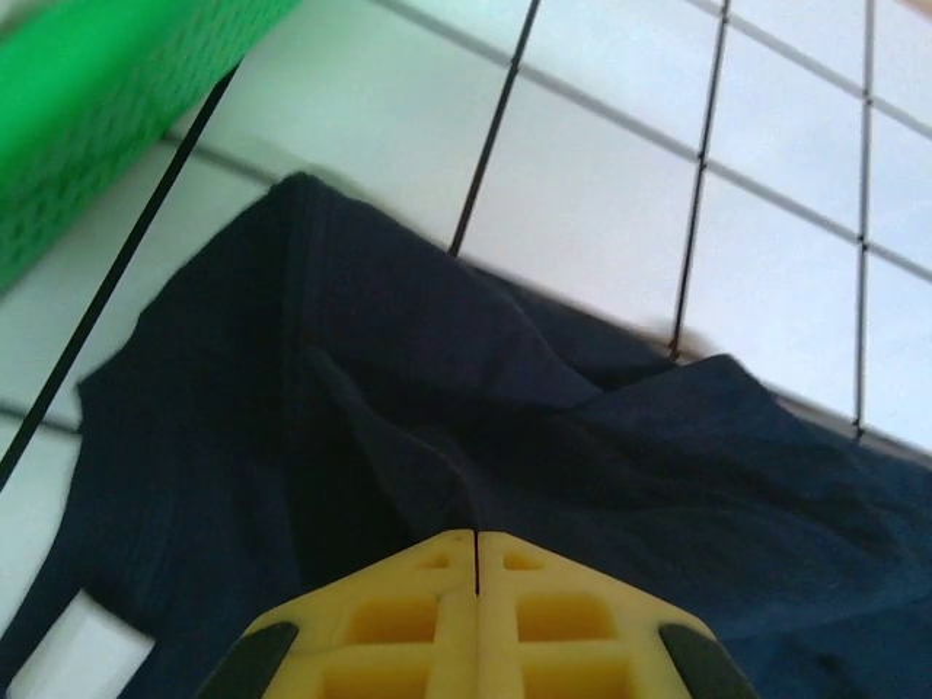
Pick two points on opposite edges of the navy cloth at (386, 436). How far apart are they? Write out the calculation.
Actual size ≈ 27.5 cm
Endpoints: (83, 436), (838, 436)
Apparent size = 838 - 83 = 755 px
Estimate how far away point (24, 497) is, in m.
0.16
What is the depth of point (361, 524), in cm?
16.2
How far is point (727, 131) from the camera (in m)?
0.28
